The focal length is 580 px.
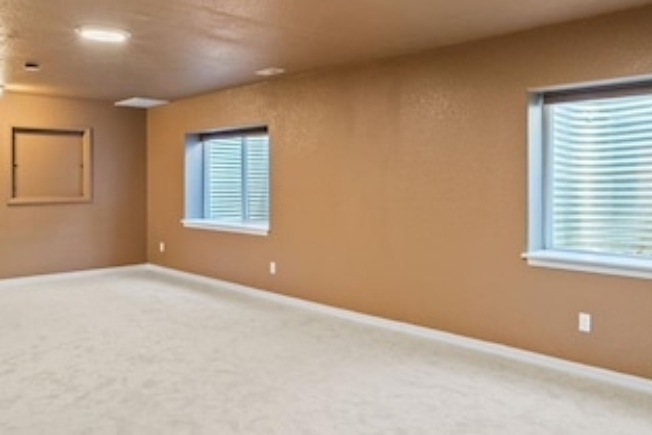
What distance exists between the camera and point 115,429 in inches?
115

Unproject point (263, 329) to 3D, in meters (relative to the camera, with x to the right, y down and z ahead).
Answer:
(-0.50, 0.90, 4.77)

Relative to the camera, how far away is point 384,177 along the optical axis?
188 inches

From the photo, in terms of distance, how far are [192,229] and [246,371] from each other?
363cm

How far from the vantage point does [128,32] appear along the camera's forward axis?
12.7ft

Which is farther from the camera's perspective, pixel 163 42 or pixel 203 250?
pixel 203 250

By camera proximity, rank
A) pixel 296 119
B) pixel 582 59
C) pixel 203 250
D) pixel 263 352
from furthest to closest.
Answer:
pixel 203 250 → pixel 296 119 → pixel 263 352 → pixel 582 59

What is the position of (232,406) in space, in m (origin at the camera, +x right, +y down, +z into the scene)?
(-0.50, 1.01, 3.19)

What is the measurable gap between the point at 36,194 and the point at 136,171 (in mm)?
1254

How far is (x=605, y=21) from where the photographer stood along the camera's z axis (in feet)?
11.3

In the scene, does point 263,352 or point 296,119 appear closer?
point 263,352

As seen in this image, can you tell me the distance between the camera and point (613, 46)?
3402 mm

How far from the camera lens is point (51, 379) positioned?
3629 mm

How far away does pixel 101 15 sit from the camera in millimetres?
3465

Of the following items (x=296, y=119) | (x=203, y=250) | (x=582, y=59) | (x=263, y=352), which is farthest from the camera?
(x=203, y=250)

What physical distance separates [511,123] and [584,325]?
1385 mm

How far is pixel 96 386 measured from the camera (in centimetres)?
352

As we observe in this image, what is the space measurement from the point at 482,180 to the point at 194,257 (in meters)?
4.10

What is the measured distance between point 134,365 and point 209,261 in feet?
9.83

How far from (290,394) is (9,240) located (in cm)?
490

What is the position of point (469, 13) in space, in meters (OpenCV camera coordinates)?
(0.86, -1.22, 3.41)

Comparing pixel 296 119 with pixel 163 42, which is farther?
pixel 296 119

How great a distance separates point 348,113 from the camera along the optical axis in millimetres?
5051
